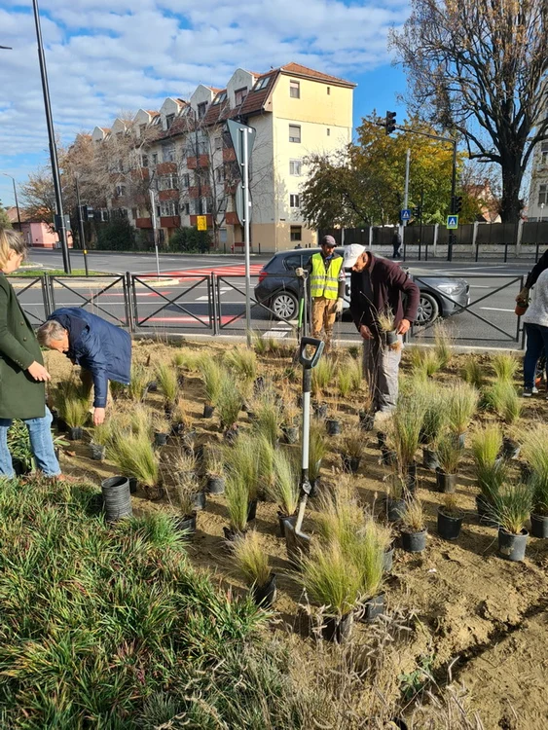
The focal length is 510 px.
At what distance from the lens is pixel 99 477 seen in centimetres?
411

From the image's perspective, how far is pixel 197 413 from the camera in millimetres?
5398

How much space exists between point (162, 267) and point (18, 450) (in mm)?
28567

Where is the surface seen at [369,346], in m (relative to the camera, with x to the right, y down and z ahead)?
(0.96, -0.18, 5.12)

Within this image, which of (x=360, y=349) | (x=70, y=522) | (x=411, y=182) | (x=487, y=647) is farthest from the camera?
(x=411, y=182)

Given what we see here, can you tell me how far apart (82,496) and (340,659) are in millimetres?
2021

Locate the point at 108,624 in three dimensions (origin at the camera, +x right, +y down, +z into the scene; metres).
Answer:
(-0.73, 1.15, 2.25)

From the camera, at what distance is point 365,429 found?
4.66 meters

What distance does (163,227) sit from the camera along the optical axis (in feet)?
197

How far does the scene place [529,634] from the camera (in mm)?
2330

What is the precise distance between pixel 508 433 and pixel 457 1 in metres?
30.7

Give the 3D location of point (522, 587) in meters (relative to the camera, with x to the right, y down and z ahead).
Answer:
(1.29, 1.16, 2.65)

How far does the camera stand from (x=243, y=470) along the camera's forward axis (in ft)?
11.3

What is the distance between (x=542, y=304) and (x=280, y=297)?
6311 millimetres

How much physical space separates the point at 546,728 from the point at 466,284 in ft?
31.4

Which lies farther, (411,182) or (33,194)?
(33,194)

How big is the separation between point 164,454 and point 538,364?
4423mm

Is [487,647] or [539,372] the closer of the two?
[487,647]

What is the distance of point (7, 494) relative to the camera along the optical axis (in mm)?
3256

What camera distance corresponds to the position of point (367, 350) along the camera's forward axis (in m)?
5.16

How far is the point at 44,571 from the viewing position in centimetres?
254

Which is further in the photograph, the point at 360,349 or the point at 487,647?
the point at 360,349

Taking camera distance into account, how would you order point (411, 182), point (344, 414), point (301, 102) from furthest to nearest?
1. point (301, 102)
2. point (411, 182)
3. point (344, 414)
